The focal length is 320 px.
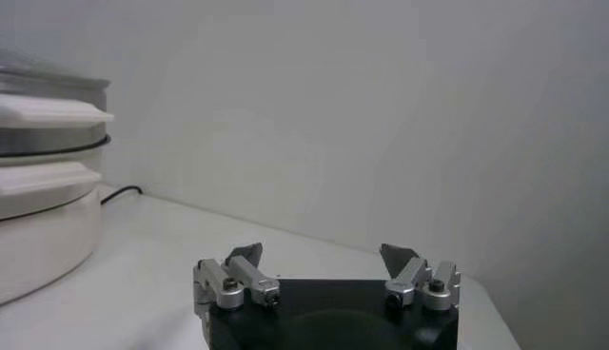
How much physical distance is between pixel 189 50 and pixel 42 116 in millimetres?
370

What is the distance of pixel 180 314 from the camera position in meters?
0.326

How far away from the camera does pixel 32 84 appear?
0.869ft

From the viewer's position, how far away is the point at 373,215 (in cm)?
53.5

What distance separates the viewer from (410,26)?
18.35 inches

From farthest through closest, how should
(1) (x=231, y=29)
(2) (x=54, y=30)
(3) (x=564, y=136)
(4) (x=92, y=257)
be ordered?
(2) (x=54, y=30)
(1) (x=231, y=29)
(3) (x=564, y=136)
(4) (x=92, y=257)

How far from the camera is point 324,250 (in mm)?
527

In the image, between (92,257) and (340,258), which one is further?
(340,258)

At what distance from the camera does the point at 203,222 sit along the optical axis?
21.85 inches

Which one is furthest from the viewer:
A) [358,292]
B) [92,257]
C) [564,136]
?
[564,136]

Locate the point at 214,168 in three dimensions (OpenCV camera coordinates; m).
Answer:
(-0.176, -0.019, 0.595)

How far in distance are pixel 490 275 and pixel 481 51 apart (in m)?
0.346

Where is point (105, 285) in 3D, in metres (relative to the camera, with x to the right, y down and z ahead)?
(-0.227, 0.120, 0.349)

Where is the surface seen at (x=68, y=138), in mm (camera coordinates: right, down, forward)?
(-234, -39, 305)

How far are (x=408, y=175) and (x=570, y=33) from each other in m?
0.281

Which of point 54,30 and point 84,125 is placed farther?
point 54,30

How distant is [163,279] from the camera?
0.378 metres

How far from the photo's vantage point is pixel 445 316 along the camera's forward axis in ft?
0.470

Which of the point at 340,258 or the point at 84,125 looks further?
the point at 340,258

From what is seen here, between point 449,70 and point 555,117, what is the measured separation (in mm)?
159

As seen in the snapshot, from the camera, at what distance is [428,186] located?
503 millimetres

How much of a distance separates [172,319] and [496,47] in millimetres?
535

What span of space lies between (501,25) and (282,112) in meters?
0.347
